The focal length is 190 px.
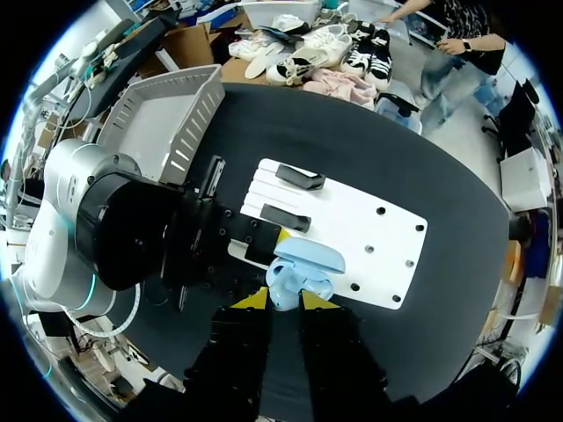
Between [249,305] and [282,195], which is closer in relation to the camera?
[249,305]

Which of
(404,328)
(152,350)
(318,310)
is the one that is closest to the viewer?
(318,310)

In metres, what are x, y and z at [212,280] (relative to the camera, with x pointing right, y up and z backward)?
(-0.056, -0.046, -0.129)

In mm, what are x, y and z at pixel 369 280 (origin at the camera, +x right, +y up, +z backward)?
(128, -90, -252)

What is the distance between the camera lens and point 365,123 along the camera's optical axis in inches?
11.08

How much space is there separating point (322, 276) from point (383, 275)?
0.201 metres

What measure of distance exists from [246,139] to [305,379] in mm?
456

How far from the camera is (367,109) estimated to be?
0.932 feet

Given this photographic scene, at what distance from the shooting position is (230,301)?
0.905 ft

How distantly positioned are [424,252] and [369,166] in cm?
17.9

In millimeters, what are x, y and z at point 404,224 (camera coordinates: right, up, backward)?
(190, -6, -254)

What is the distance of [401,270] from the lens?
0.248 metres

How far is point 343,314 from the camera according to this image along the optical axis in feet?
0.268

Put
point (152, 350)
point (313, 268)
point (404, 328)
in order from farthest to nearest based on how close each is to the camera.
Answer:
point (152, 350) → point (404, 328) → point (313, 268)

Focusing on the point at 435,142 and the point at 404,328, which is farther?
the point at 435,142

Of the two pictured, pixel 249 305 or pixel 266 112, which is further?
pixel 266 112

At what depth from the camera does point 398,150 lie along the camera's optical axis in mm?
272

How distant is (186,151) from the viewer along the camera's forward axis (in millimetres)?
276

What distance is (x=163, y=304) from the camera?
286 millimetres

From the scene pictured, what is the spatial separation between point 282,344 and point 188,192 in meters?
0.278

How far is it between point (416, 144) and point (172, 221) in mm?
395

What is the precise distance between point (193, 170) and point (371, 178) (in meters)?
0.308

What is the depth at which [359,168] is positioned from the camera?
10.85 inches
